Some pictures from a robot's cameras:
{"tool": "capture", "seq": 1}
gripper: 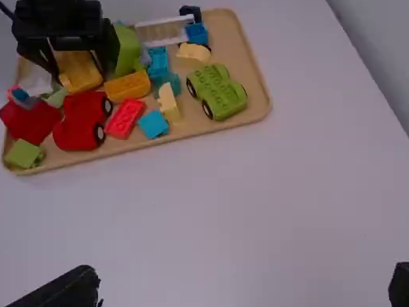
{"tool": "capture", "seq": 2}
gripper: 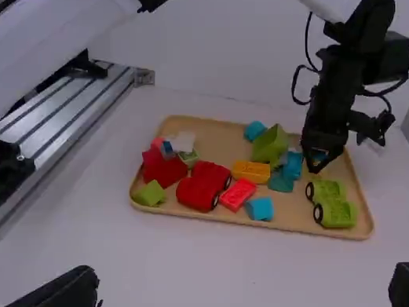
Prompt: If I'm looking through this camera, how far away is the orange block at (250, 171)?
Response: ~0.512 meters

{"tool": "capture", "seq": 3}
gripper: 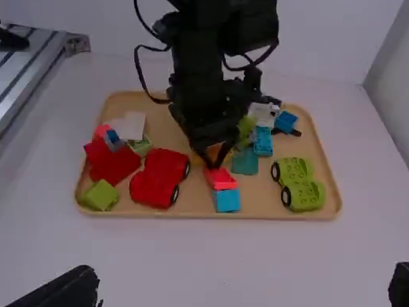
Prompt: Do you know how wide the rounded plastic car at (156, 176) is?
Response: ~0.056 meters

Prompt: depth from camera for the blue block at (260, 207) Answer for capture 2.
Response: ~0.452 meters

